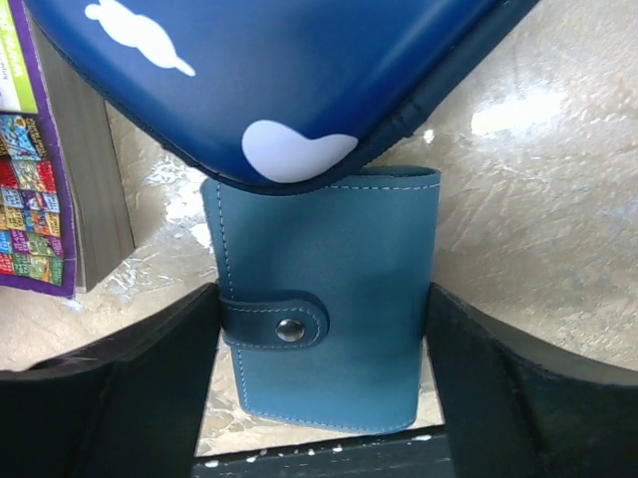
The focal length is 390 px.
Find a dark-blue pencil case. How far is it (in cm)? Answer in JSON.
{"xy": [300, 70], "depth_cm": 8.1}
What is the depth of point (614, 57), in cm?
10.8
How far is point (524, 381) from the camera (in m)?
0.065
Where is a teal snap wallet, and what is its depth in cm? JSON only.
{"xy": [339, 250], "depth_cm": 11.5}
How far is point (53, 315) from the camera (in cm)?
17.5
